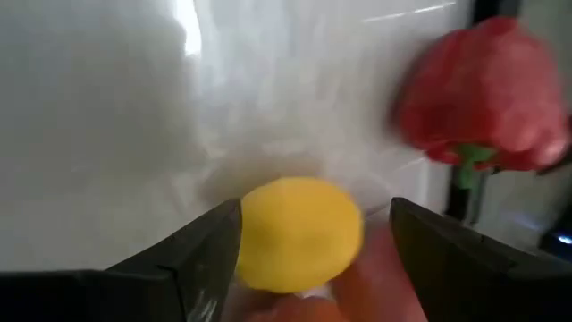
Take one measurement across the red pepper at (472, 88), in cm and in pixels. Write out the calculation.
Real size ≈ 7.4 cm
Edges: (460, 30), (490, 167)
Apparent size = √((490 - 460)² + (167 - 30)²) = 140 px
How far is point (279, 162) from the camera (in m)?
0.148
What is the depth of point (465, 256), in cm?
6.7
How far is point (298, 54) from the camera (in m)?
0.135
